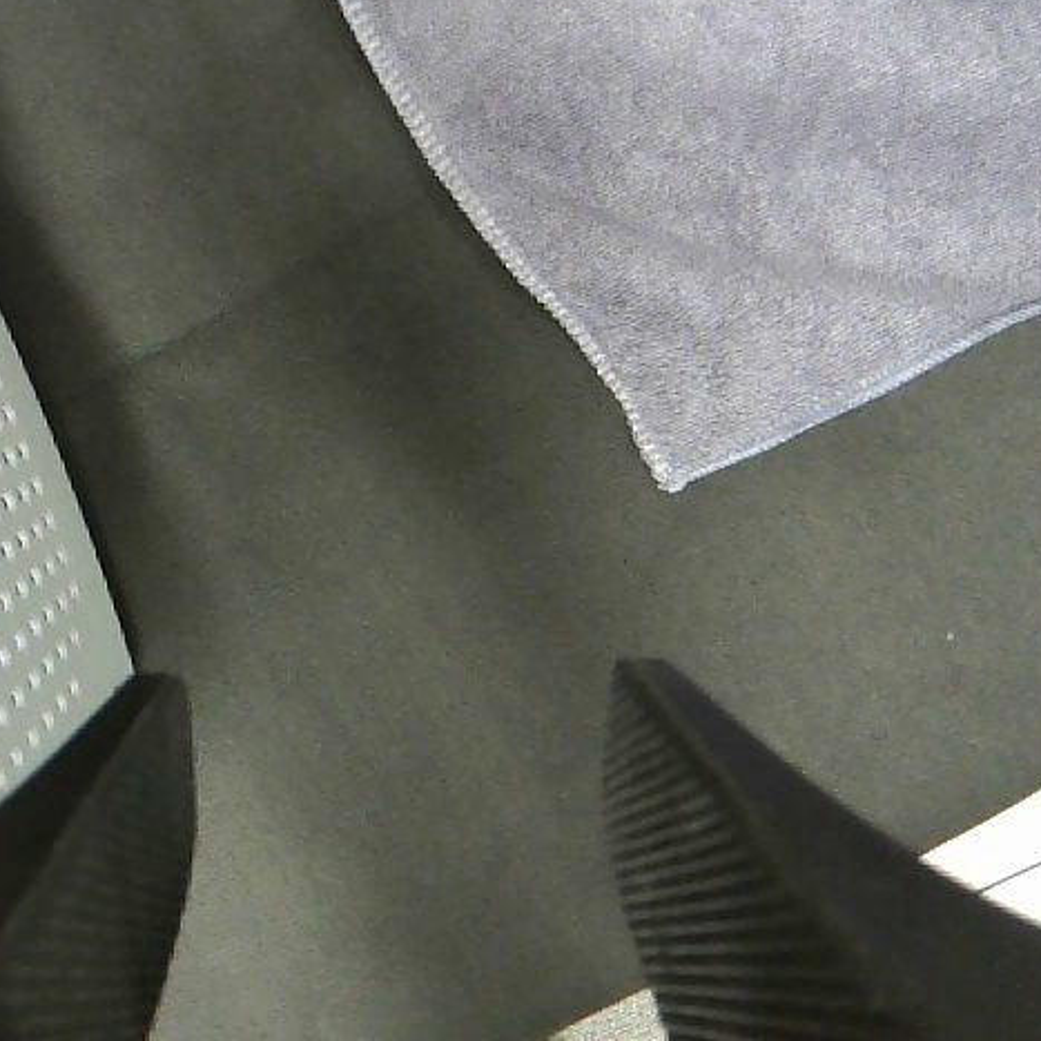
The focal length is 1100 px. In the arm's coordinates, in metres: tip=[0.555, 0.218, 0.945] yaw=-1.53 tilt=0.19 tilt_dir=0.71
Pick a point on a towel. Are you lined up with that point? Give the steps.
Towel: pixel (776, 188)
Where the gripper would land: (458, 411)
Offset right in the picture ≈ 0.086 m
Offset up in the picture ≈ 0.067 m
Picture right, in the arm's axes = (cos(yaw), sin(yaw)) = (cos(-1.53), sin(-1.53)) = (0.041, -0.999)
Picture up, in the arm's axes = (-sin(yaw), cos(yaw)) = (0.999, 0.041)
Move = offset right × picture right + offset up × picture up = 0.086 × (0.041, -0.999) + 0.067 × (0.999, 0.041) = (0.070, -0.083) m
Target = tip + move = (0.555, 0.218) + (0.070, -0.083) = (0.625, 0.135) m
Length of the move = √(0.070² + (-0.083)²) = 0.109 m
Lined up (within 0.02 m)? 0.109 ≥ 0.02, so no
